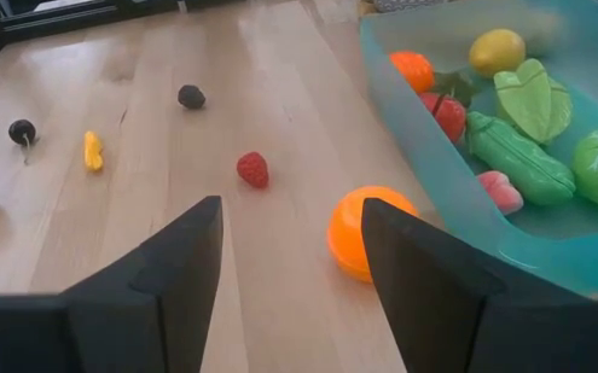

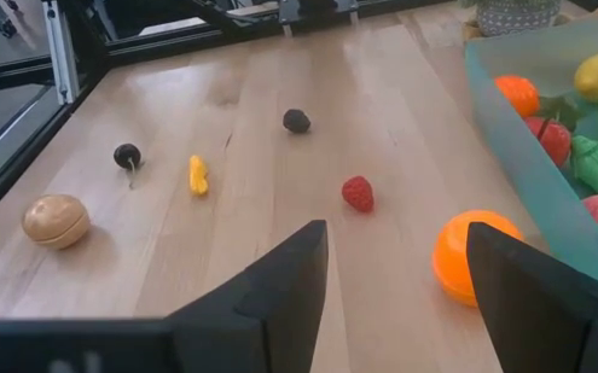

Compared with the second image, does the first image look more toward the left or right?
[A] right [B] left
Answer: A
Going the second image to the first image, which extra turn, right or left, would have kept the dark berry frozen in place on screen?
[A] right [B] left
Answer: B
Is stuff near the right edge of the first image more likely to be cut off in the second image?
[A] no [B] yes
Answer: B
